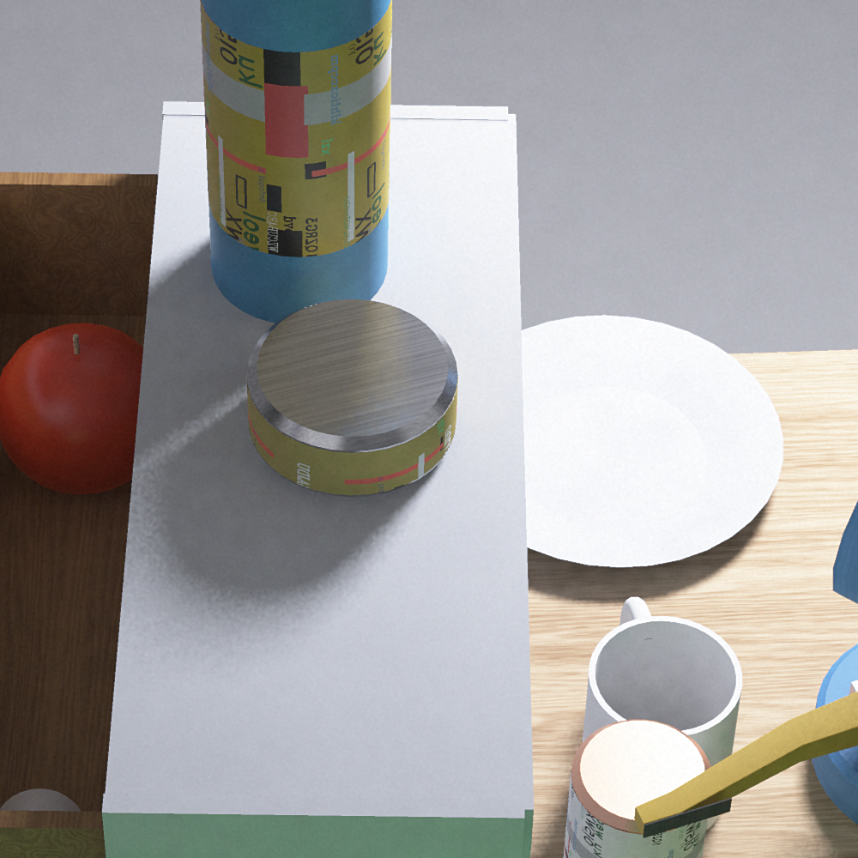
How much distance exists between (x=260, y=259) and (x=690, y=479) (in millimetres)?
506

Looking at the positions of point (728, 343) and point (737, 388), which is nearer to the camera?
point (737, 388)

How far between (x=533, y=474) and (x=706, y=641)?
0.705 feet

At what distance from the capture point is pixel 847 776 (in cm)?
160.8

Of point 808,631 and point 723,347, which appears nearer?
point 808,631

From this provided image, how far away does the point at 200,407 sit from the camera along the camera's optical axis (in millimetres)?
1323

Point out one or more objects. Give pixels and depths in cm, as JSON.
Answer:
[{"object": "can", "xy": [352, 397], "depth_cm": 128.1}]

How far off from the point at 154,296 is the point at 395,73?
163.2 cm

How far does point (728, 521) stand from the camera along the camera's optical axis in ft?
5.72

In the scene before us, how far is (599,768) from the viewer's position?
4.908ft

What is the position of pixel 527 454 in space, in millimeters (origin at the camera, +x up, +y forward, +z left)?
(-14, 1791, -55)

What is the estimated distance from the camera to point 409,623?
1.25m

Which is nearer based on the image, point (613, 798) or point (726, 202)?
point (613, 798)

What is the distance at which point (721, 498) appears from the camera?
69.38 inches

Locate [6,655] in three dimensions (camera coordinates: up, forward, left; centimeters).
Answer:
(-9.7, 137.7, 18.1)

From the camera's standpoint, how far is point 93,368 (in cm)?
139.8

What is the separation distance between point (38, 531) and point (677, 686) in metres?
0.37

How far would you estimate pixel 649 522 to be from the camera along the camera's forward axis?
5.768ft
